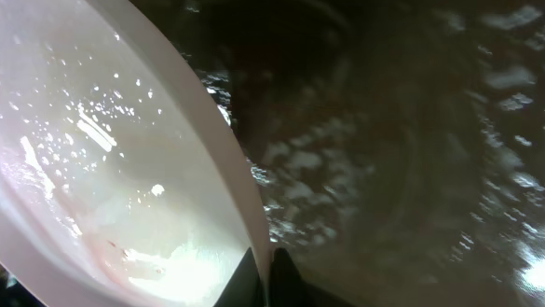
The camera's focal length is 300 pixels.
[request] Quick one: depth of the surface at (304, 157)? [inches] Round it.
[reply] 6 in
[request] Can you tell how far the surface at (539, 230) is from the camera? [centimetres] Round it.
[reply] 11 cm
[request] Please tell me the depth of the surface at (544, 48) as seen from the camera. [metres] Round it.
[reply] 0.09 m
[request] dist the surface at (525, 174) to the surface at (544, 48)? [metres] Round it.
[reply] 0.04 m
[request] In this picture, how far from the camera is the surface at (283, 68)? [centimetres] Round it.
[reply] 14 cm
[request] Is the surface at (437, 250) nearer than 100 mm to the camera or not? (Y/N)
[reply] N
